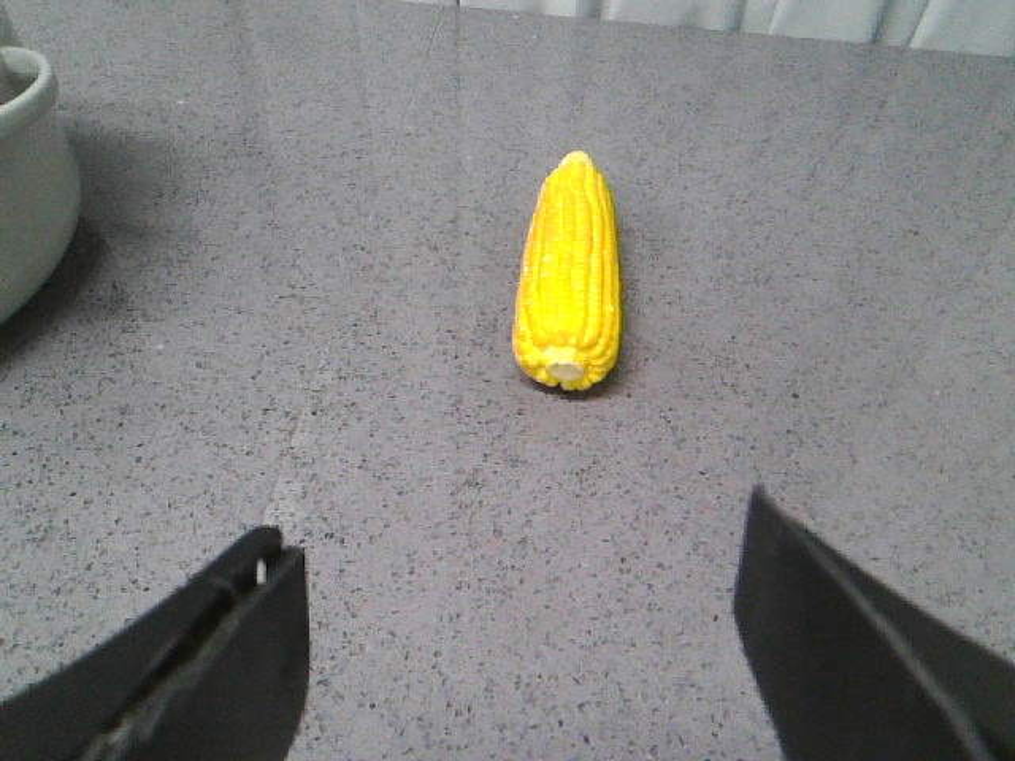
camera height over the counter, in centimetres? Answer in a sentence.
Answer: The lens's height over the counter is 28.9 centimeters.
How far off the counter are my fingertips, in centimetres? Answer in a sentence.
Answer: The fingertips are 18.2 centimeters off the counter.
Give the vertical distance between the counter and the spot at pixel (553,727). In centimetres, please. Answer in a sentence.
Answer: Relative to the counter, the height of the spot at pixel (553,727) is 0.0 centimeters.
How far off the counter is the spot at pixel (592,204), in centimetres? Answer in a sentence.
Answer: Measured up from the counter, the spot at pixel (592,204) is at 4.2 centimeters.
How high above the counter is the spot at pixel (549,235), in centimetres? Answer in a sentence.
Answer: The spot at pixel (549,235) is 4.2 centimeters above the counter.
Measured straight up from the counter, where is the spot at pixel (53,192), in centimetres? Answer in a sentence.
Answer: The spot at pixel (53,192) is 5.3 centimeters above the counter.
